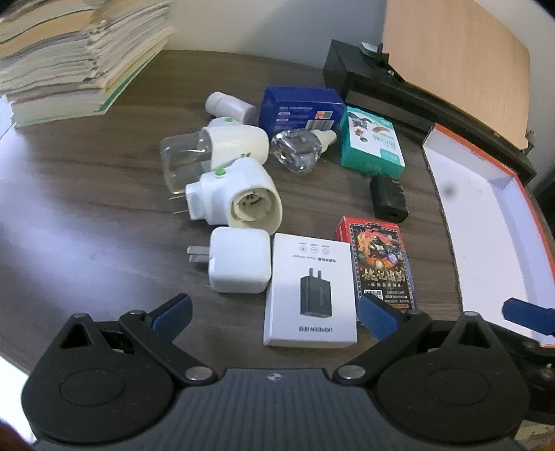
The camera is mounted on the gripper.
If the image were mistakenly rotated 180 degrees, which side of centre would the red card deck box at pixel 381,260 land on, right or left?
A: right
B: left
B
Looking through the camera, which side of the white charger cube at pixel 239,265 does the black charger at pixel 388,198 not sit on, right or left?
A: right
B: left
B
